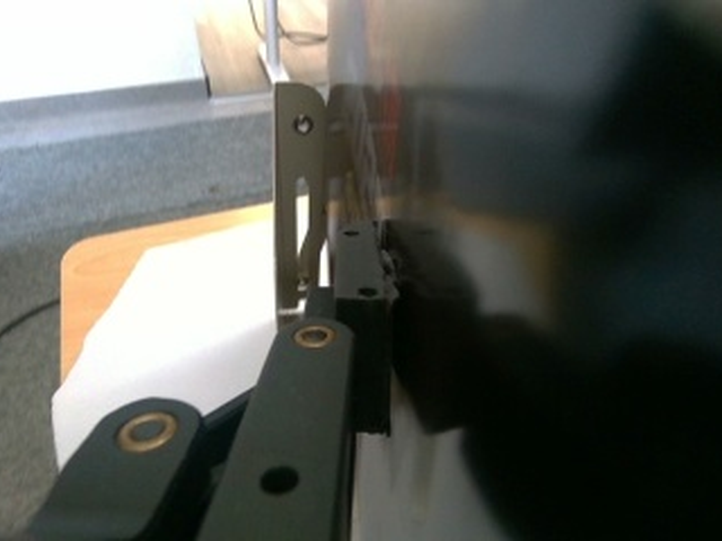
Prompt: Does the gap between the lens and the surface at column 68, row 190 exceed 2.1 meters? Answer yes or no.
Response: no

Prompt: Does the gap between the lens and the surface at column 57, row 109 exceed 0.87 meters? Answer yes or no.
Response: yes

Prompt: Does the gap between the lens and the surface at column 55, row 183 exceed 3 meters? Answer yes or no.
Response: no

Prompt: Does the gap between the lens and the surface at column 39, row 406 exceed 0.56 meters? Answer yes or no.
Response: yes

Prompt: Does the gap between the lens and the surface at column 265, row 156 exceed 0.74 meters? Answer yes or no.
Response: yes

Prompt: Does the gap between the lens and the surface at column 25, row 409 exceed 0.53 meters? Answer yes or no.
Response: yes

